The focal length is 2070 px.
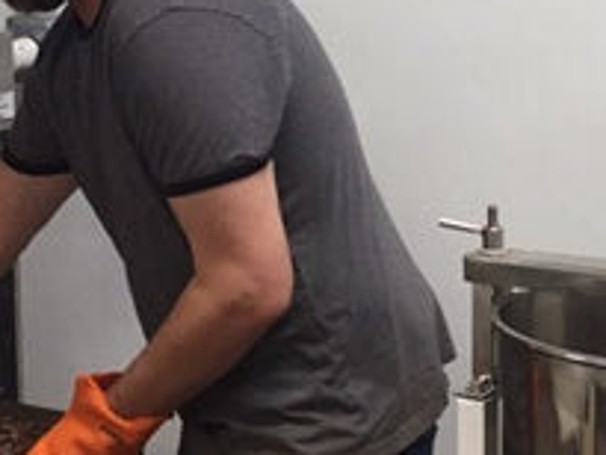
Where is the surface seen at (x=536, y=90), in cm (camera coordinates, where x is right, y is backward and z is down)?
(28, -250, -16)

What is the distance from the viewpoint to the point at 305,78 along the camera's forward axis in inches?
84.8

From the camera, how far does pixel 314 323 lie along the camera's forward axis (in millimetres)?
2152

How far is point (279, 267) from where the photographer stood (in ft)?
6.73

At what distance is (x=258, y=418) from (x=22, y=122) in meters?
0.44

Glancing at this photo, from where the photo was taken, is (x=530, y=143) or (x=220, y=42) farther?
(x=530, y=143)

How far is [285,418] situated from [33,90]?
455mm

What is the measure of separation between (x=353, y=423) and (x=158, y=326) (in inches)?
9.3

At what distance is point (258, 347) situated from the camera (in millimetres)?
2163

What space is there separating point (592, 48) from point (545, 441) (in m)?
0.66

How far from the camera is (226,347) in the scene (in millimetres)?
2071

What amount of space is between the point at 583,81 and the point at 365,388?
52 cm

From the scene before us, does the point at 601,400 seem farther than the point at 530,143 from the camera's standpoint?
No

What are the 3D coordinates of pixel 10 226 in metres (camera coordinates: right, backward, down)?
(-0.33, -2.31, 0.00)

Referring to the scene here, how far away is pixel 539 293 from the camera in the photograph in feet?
6.97

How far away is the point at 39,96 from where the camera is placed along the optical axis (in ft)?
7.37

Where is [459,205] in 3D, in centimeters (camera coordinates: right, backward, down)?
(19, -257, -3)

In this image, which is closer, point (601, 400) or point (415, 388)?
point (601, 400)

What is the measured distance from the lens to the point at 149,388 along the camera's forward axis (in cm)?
211

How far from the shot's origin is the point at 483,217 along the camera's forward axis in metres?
2.57

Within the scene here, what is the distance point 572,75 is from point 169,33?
629 millimetres
